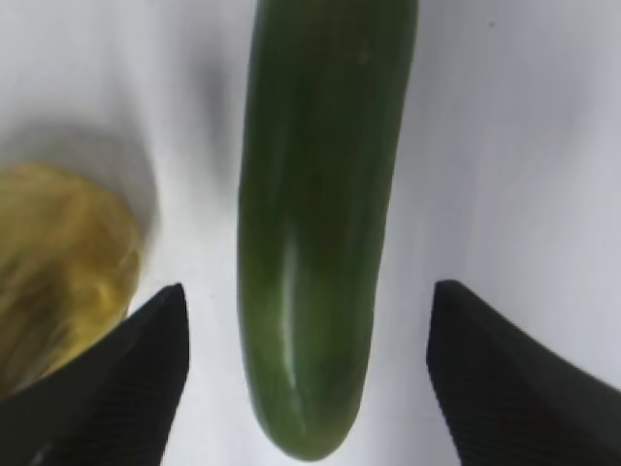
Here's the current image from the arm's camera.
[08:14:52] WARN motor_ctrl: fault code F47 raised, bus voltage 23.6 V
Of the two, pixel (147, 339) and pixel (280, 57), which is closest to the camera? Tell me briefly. Pixel (147, 339) is in front.
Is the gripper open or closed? It is open.
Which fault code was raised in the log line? The log line shows fault code F47.
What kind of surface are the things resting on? A plain, pale surface.
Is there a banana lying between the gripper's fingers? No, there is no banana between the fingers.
